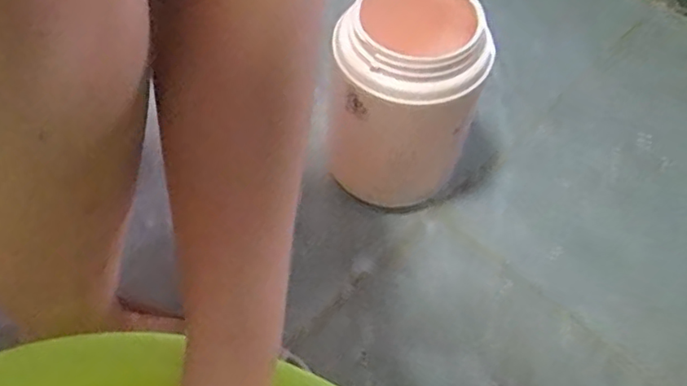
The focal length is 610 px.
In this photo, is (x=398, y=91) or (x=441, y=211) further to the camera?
(x=441, y=211)

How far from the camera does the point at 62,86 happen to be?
188 mm

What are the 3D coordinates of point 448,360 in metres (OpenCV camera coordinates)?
(0.086, 0.140, 0.524)

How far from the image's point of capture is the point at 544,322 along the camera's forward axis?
0.55m

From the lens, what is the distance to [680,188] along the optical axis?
2.089 ft

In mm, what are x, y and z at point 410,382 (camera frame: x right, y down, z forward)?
(54, 157, 516)

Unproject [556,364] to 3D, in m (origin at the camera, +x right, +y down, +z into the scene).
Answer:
(0.175, 0.143, 0.532)

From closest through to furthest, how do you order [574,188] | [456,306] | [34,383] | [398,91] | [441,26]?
[34,383], [398,91], [441,26], [456,306], [574,188]

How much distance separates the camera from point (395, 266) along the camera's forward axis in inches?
22.23

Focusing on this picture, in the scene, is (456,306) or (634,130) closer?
(456,306)

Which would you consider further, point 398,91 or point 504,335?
point 504,335

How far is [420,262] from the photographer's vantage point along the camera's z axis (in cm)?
56.8

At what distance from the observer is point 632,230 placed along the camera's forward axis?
614 mm

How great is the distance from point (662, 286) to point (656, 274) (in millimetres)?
13

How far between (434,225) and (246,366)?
1.101ft

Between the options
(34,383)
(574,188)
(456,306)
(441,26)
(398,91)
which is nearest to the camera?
(34,383)

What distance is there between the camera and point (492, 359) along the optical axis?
52.6cm

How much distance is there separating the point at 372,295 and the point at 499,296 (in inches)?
4.46

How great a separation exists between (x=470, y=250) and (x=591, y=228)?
0.12 m

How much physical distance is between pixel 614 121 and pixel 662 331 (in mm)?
230

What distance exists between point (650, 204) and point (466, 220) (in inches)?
7.14

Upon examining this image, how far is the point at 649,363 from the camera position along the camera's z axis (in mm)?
533

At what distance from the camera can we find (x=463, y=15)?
1.601ft
